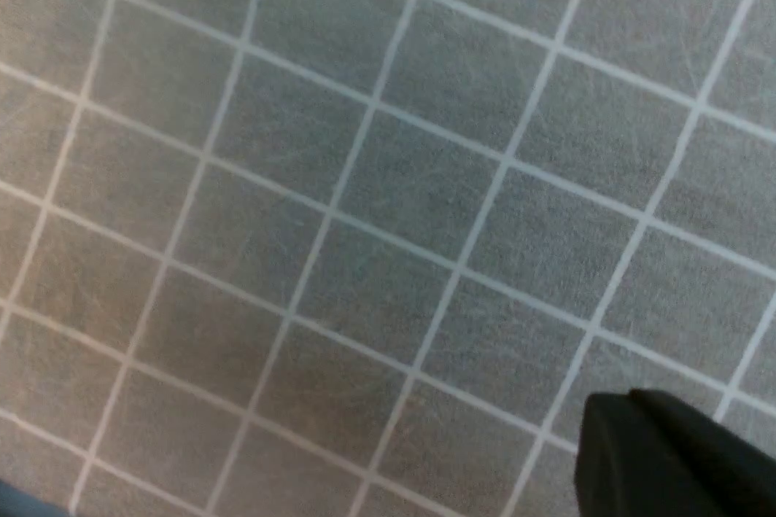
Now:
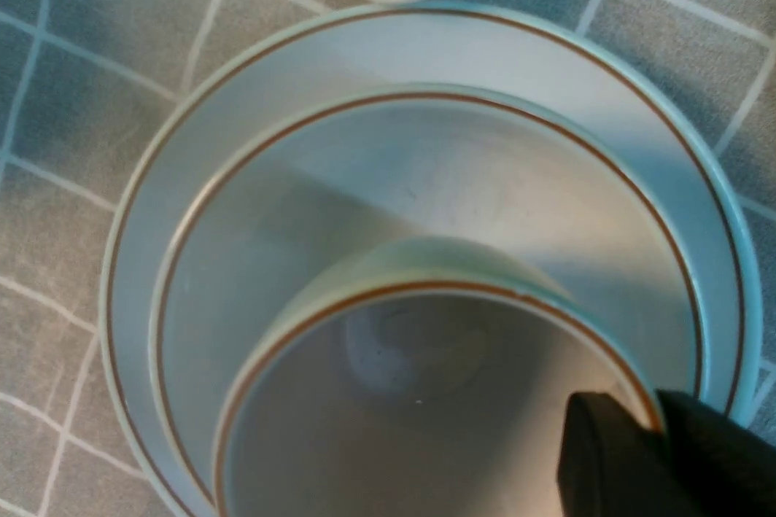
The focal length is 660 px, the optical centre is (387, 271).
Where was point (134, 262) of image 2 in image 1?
out of view
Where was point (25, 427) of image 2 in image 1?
out of view
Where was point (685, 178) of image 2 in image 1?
out of view
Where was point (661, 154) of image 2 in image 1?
out of view
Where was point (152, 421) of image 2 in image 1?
out of view
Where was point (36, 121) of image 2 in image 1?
out of view
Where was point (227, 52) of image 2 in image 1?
out of view
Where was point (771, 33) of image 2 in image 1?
out of view
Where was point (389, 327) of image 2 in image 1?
out of view
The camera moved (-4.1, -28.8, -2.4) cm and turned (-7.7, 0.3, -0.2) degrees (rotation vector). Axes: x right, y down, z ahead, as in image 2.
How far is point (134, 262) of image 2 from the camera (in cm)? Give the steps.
In image 1: out of view, so can't triangulate
Depth by eye: about 18.5 cm
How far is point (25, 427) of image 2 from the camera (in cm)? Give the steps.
In image 1: out of view, so can't triangulate
Depth by eye: about 22.0 cm
